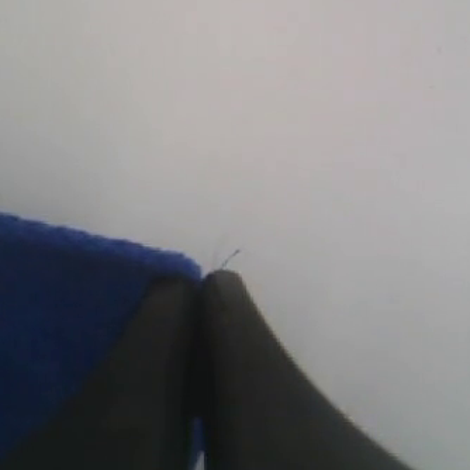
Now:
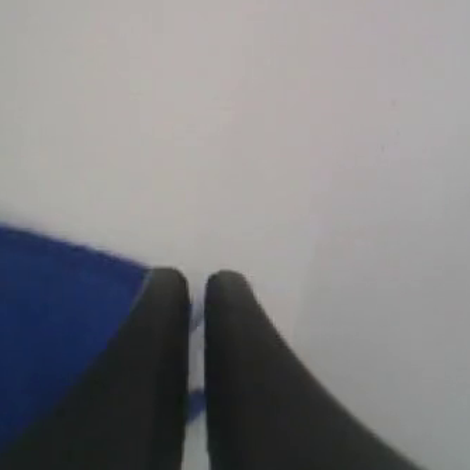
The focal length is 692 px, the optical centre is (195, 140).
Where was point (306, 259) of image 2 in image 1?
[359, 179]
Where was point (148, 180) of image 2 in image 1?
[210, 109]
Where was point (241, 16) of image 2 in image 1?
out of view
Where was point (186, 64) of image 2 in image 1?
[241, 14]
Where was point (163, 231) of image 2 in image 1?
[226, 152]
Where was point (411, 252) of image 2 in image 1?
[458, 174]
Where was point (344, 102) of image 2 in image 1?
[386, 46]
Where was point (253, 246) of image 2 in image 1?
[309, 167]
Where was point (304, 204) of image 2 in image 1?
[355, 132]
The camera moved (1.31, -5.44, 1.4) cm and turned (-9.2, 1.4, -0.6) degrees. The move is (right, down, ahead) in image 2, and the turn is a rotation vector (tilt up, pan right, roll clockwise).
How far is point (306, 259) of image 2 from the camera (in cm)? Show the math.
Match in image 1: (359, 179)
Lens distortion: small
Without the rotation = (359, 179) rotated by (9.2, -1.4, 0.6) degrees = (342, 69)
Parallax in y = 69 - 259 = -190 px
Pixels from centre = 69 - 140 = -71 px
Depth = (focal length · move down - pixels from centre · move ahead) / parallax = (692 · (-5.44) - (-71) · 1.4) / (-190) = (-3764.48 - (-99.4)) / (-190) = -3665.08 / (-190) = 19.3 cm
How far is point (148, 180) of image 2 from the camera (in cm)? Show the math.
Match in image 1: (210, 109)
Lens distortion: small
Without the rotation = (210, 109) rotated by (9.2, -1.4, 0.6) degrees = (194, -4)
Parallax in y = -4 - 180 = -184 px
Pixels from centre = -4 - 140 = -144 px
Depth = (focal length · move down - pixels from centre · move ahead) / parallax = (692 · (-5.44) - (-144) · 1.4) / (-184) = (-3764.48 - (-201.6)) / (-184) = -3562.88 / (-184) = 19.4 cm
